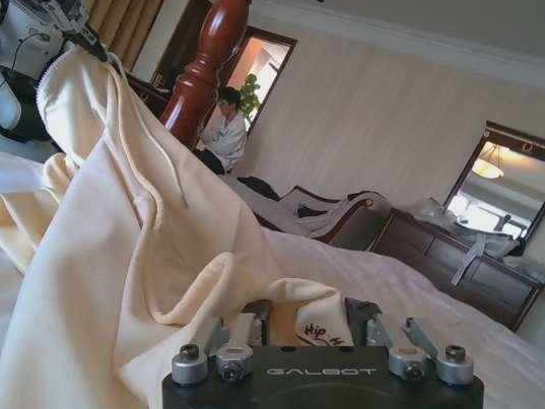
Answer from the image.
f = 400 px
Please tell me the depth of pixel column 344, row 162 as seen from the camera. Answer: ~399 centimeters
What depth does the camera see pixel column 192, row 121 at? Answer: ~83 centimeters
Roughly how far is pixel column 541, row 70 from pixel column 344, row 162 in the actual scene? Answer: ~181 centimeters
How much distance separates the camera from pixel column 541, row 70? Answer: ~317 centimeters
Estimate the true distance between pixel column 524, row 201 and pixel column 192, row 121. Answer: ~308 centimeters
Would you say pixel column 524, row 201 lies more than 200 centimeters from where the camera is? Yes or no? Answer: yes
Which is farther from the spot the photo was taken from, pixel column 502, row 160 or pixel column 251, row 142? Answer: pixel column 251, row 142
